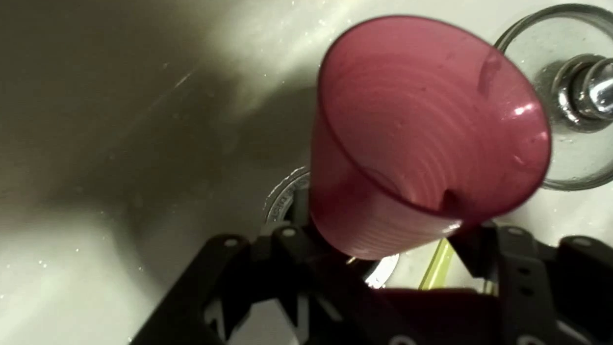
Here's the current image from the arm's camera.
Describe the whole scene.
A black gripper is at the bottom of the view, with a translucent pink cup in front of it. Behind them is a pale, shiny sink-like surface with a round metal fitting, partly hidden by the cup. A clear, round-rimmed object with a shiny metal part is at the upper right, and something yellow-green shows near the bottom.
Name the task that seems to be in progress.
Handling a cup at a sink
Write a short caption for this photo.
Pink cup and black gripper over a sink
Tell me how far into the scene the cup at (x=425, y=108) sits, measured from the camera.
146 mm.
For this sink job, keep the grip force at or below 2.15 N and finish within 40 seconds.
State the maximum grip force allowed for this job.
The maximum grip force allowed is 2.15 N.
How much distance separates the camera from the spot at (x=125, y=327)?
260 mm.
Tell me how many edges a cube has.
A cube has 12 edges.
